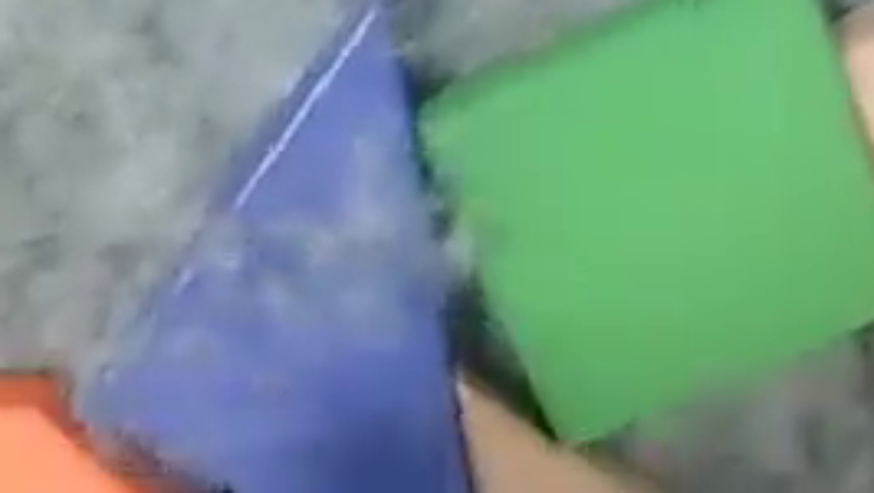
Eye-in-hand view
Input: Suppose a hand passes sideways just in front of the lens, blocking the dark blue triangle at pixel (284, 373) earlier than the green square. From which side, right or left, did it enter?
Options: right | left
Output: left
Input: If the image's left-right axis were reversed, which side of the green square would the dark blue triangle be on: right or left?
Options: right | left
Output: right
Input: If the photo is trimmed a little at a time from the bottom, which of the green square or the dark blue triangle gets cut off first?
Options: the green square | the dark blue triangle
Output: the dark blue triangle
Input: In OpenGL-style texture coordinates with v = 0 at the bottom of the image, which has the smaller v, the green square or the dark blue triangle?
Options: the dark blue triangle | the green square
Output: the dark blue triangle
